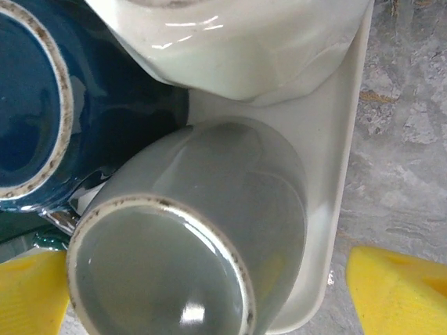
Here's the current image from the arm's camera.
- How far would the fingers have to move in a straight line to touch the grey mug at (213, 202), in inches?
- 1.1 in away.
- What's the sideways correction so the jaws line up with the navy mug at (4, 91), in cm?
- It comes to 7.0 cm left.
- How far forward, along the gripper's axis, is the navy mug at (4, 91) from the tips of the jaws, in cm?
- 3.4 cm ahead.
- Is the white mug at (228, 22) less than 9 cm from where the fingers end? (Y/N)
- Y
